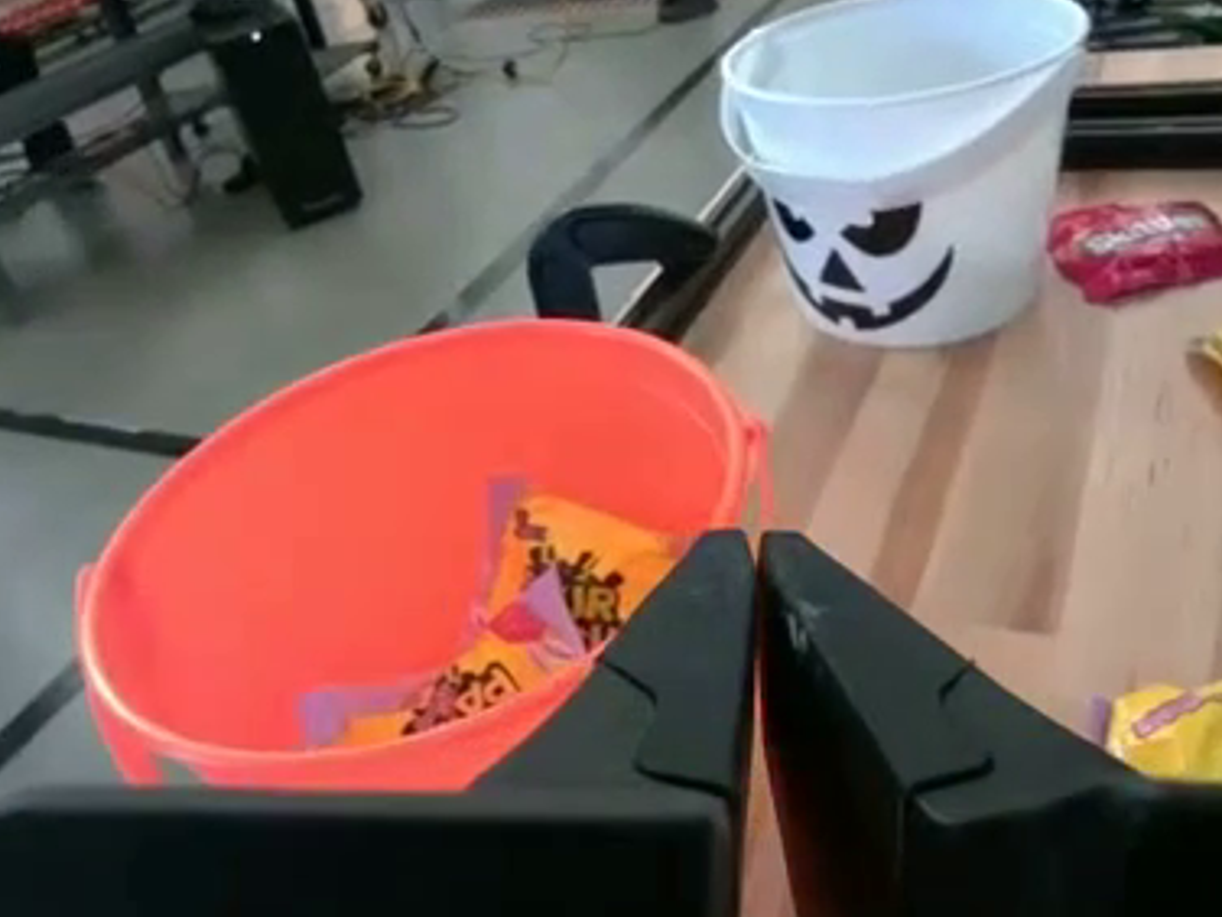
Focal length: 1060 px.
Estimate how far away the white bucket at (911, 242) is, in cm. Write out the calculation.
True span ~ 13.1 cm
Edge pixels: (728, 144), (1054, 177)
Span in the image = sqrt((1054 - 728)**2 + (177 - 144)**2) = 328 px
Distance = focal length * true span / span in the image = 1060 * 13.1 / 328 = 42.3 cm
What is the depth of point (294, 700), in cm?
27.2
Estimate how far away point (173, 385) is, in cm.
246.4
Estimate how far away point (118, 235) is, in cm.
338.6
